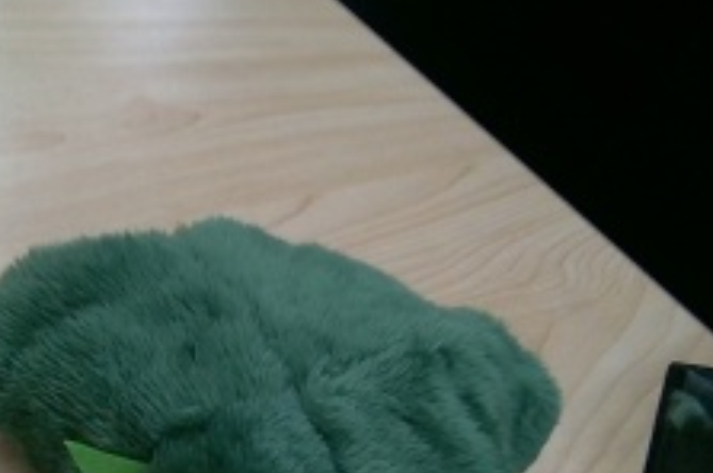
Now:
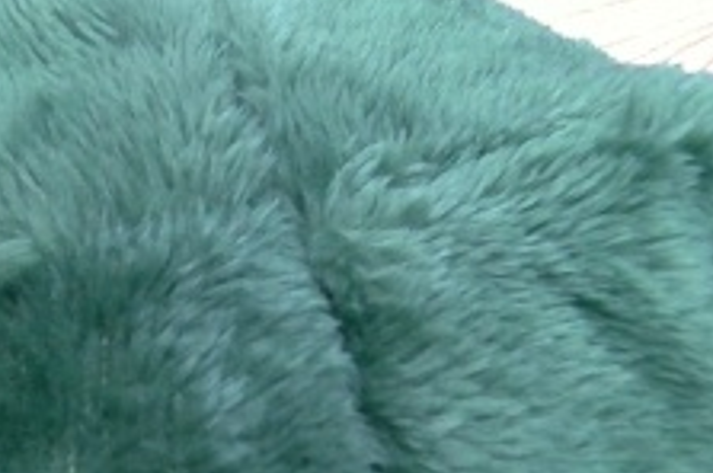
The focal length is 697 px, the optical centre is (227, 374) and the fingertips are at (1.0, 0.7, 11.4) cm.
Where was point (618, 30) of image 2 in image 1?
[432, 240]
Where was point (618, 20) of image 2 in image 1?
[432, 233]
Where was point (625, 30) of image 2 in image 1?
[435, 240]
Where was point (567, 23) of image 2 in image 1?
[401, 235]
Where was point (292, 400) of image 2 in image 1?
[312, 465]
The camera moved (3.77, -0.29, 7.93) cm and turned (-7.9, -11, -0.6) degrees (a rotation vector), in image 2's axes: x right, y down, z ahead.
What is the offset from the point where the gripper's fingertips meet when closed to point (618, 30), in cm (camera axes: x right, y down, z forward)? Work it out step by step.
Match in image 1: (432, 240)
Lens distortion: small
Without the rotation = (432, 240) rotated by (7.9, 11, 0.6) degrees = (602, 124)
Disparity in y = 124 - 30 = 94 px
Pixels from centre = 124 - 374 = -250 px
Depth = (focal length * move down - pixels from centre * move ahead) / disparity = (697 * (-0.29) - (-250) * 7.93) / 94 = (-202.13 - (-1982.5)) / 94 = 1780.37 / 94 = 18.9 cm
Right of the camera ~ 10.7 cm
Down from the camera ~ -9.5 cm
From the fingertips = (right, down, depth) - fingertips = (10.7, -9.5, 18.9) - (1.0, 0.7, 11.4) = (9.7, -10.2, 7.5) cm
Is that point where the fingertips would close? no
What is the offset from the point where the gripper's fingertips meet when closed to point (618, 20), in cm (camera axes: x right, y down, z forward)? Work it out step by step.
Match in image 1: (432, 233)
Lens distortion: small
Without the rotation = (432, 233) rotated by (7.9, 11, 0.6) degrees = (603, 116)
Disparity in y = 116 - 20 = 96 px
Pixels from centre = 116 - 374 = -258 px
Depth = (focal length * move down - pixels from centre * move ahead) / disparity = (697 * (-0.29) - (-258) * 7.93) / 96 = (-202.13 - (-2045.94)) / 96 = 1843.81 / 96 = 19.2 cm
Right of the camera ~ 10.9 cm
Down from the camera ~ -9.8 cm
From the fingertips = (right, down, depth) - fingertips = (10.9, -9.8, 19.2) - (1.0, 0.7, 11.4) = (9.9, -10.5, 7.8) cm
Is that point where the fingertips would close? no
